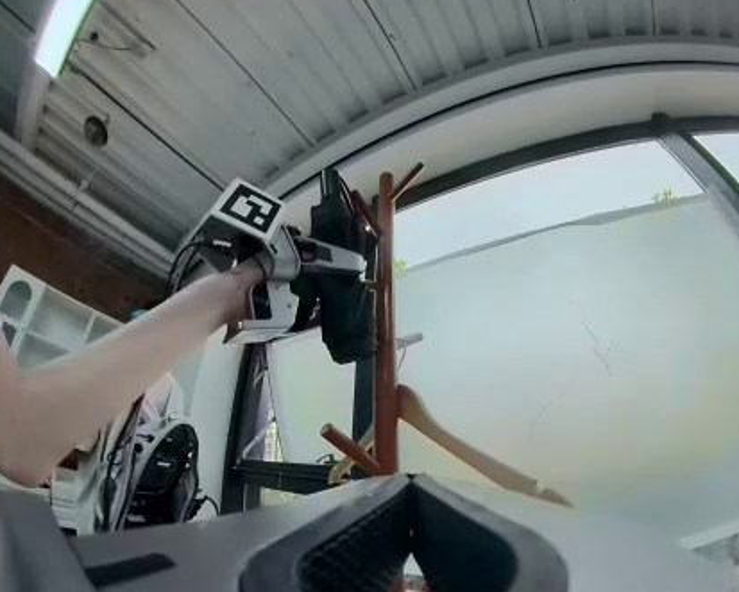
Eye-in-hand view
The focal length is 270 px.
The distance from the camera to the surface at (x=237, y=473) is 1.18 metres.
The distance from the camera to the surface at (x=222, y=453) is 1.24 metres.
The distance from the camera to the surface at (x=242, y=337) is 0.26 metres.
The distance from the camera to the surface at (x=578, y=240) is 0.87 metres.
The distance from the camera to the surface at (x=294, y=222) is 1.84 metres.
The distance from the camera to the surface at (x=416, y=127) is 1.31 metres.
